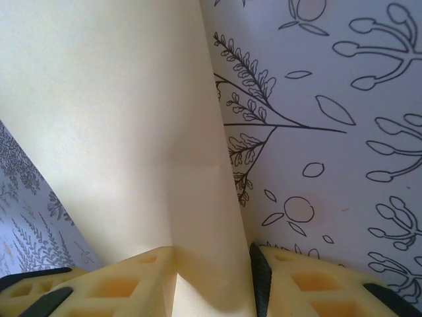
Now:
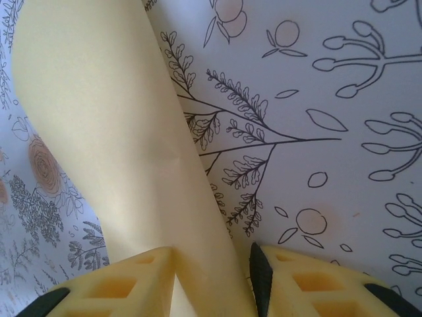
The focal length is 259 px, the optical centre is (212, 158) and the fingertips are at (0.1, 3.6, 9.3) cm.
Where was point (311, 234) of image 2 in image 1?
[296, 222]
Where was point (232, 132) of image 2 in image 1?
[232, 106]
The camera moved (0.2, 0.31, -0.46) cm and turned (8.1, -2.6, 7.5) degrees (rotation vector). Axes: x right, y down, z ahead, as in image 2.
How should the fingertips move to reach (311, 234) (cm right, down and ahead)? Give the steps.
In image 1: (296, 222)
Lens distortion: small, but the point shifts too little to triangulate reliably
Estimated depth ≈ 8.0 cm
Right of the camera = (x − centre x) × depth ÷ focal length = (311 − 212) × 8.0 ÷ 259 = 3.1 cm
Down from the camera = (y − centre y) × depth ÷ focal length = (234 − 158) × 8.0 ÷ 259 = 2.3 cm
Offset = (right, down, depth) − fingertips = (3.1, 2.3, 8.0) − (0.1, 3.6, 9.3) = (3.0, -1.3, -1.3) cm
Is that point where the fingertips would close? maybe
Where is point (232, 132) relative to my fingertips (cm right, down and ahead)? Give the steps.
In image 1: (232, 106)
Lens distortion: small
Corrected for the turn = (232, 106) rotated by (-8.1, 2.6, -7.5) degrees = (239, 140)
Disparity in y = 140 − 132 = 8 px, too small to triangulate
Estimated depth ≈ 8.6 cm
Right of the camera = (x − centre x) × depth ÷ focal length = (232 − 212) × 8.6 ÷ 259 = 0.7 cm
Down from the camera = (y − centre y) × depth ÷ focal length = (132 − 158) × 8.6 ÷ 259 = -0.9 cm
Offset = (right, down, depth) − fingertips = (0.7, -0.9, 8.6) − (0.1, 3.6, 9.3) = (0.6, -4.5, -0.7) cm
Is that point where the fingertips would close? no
